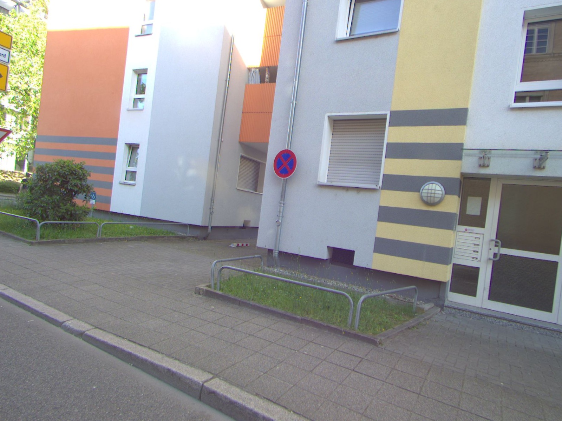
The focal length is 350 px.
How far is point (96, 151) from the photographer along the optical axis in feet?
47.4

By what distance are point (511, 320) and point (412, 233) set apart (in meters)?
1.91

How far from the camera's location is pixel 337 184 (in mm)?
7040

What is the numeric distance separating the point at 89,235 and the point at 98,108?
7.39 m

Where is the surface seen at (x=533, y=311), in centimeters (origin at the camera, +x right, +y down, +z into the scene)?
(398, 153, 536)

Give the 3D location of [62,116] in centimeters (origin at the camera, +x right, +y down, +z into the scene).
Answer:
(-956, -398, 1550)

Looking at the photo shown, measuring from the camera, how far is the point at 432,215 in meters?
5.80

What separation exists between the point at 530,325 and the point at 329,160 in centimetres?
434

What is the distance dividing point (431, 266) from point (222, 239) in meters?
8.86

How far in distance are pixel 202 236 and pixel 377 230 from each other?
7.50 metres

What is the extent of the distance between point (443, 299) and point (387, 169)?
7.68ft

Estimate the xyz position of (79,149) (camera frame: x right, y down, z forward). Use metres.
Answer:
(-8.51, -2.48, 14.91)

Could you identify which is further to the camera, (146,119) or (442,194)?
(146,119)

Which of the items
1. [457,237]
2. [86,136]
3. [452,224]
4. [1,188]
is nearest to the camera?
[452,224]

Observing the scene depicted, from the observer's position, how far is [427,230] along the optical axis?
5844 millimetres

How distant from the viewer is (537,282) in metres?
5.38

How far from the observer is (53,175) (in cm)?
909

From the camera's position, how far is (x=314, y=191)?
22.9 feet

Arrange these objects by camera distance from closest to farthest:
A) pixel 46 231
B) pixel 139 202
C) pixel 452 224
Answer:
pixel 452 224, pixel 46 231, pixel 139 202

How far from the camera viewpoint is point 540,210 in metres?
6.93

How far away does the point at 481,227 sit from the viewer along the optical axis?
5808 mm

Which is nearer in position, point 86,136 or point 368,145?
point 368,145

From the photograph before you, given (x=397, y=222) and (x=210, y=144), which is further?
(x=210, y=144)
